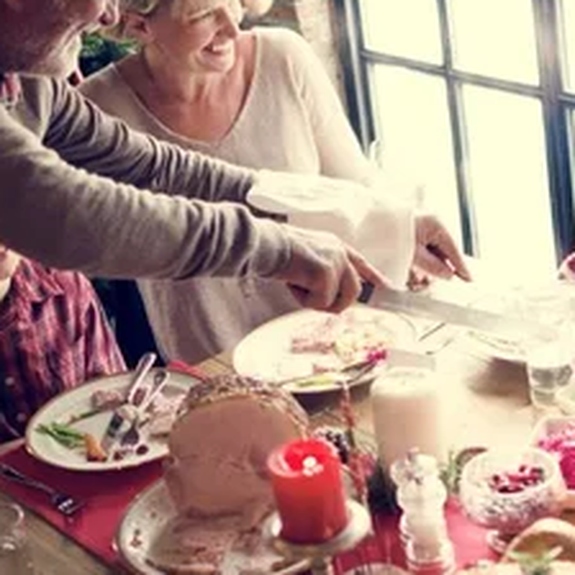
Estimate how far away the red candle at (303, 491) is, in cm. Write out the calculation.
Edge pixels: (309, 436), (309, 546)
Real span across the line of sight ≈ 11.1 cm
Span in the image = 546 - 436 = 110 px
Focal length ≈ 1590 px
Distance from the camera = focal length × real span / span in the image = 1590 × 11.1 / 110 = 160.4 cm
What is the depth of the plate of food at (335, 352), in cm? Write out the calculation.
Edge pixels: (230, 364), (418, 338)
Real span across the line of sight ≈ 31.3 cm
Span in the image = √((418 - 230)² + (364 - 338)²) = 190 px
Distance from the camera = focal length × real span / span in the image = 1590 × 31.3 / 190 = 261.9 cm
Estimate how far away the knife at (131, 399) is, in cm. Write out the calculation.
Edge pixels: (151, 353), (112, 451)
Real span across the line of sight ≈ 16.3 cm
Span in the image = √((151 - 112)² + (451 - 353)²) = 105 px
Distance from the camera = focal length × real span / span in the image = 1590 × 16.3 / 105 = 246.8 cm
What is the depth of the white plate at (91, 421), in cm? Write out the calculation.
Edge pixels: (24, 447), (196, 382)
Real span across the line of sight ≈ 28.2 cm
Span in the image = √((196 - 24)² + (447 - 382)²) = 184 px
Distance from the camera = focal length × real span / span in the image = 1590 × 28.2 / 184 = 243.7 cm
